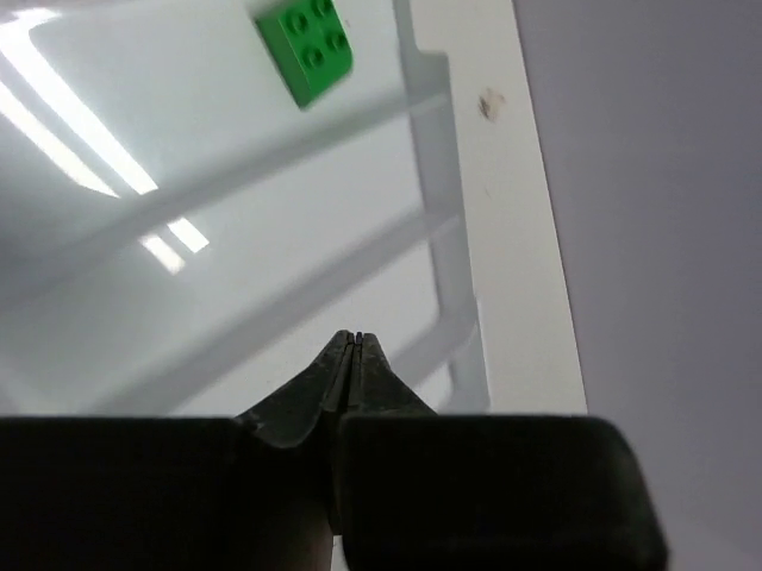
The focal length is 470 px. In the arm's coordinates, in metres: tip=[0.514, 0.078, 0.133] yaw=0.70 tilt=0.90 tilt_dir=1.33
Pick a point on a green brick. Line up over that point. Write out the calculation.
Green brick: pixel (303, 32)
Going straight down, the gripper lands at: (188, 256)
Offset right in the picture ≈ 0.058 m
Offset up in the picture ≈ 0.098 m
Picture right, in the arm's axes = (cos(yaw), sin(yaw)) = (cos(0.70), sin(0.70)) = (0.765, 0.644)
Picture up, in the arm's axes = (-sin(yaw), cos(yaw)) = (-0.644, 0.765)
Move = offset right × picture right + offset up × picture up = 0.058 × (0.765, 0.644) + 0.098 × (-0.644, 0.765) = (-0.019, 0.112) m
New position = tip + move = (0.514, 0.078) + (-0.019, 0.112) = (0.495, 0.190) m
Distance to move = √((-0.019)² + 0.112²) = 0.114 m
Already lined up (within 0.02 m)? 0.114 ≥ 0.02, so no
